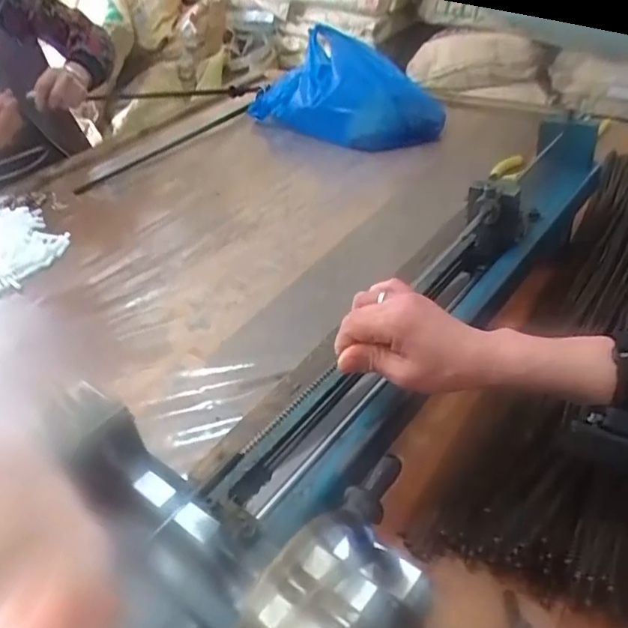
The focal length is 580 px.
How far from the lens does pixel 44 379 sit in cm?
68.6

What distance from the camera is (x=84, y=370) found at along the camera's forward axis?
0.682 metres

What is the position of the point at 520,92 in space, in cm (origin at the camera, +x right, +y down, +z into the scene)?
(51.1, -54.9, 143.8)

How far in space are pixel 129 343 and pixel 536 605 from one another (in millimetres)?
514

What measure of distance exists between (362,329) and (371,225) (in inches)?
20.63

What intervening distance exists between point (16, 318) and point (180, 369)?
0.261 meters

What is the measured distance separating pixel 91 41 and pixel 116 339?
74.6 cm

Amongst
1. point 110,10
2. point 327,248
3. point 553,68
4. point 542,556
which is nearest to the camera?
point 542,556

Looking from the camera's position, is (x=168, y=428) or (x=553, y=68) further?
(x=553, y=68)

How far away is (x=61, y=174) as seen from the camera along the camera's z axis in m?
1.111

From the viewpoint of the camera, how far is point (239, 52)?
199.5 cm

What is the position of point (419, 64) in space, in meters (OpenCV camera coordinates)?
(0.298, -0.707, 1.643)

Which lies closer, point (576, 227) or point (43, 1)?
point (576, 227)

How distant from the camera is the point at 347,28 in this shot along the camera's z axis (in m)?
1.598

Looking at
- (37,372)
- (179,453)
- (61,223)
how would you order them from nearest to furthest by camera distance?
1. (179,453)
2. (37,372)
3. (61,223)

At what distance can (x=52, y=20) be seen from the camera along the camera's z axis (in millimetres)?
1126

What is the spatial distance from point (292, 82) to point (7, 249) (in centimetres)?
59.9

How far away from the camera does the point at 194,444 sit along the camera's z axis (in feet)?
1.924

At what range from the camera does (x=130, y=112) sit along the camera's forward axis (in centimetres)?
178.5

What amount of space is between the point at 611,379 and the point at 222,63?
5.473 feet

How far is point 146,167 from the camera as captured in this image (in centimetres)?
110.5

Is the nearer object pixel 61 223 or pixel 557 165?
pixel 557 165

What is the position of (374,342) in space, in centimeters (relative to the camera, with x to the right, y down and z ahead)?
(4.7, 2.2, 45.0)
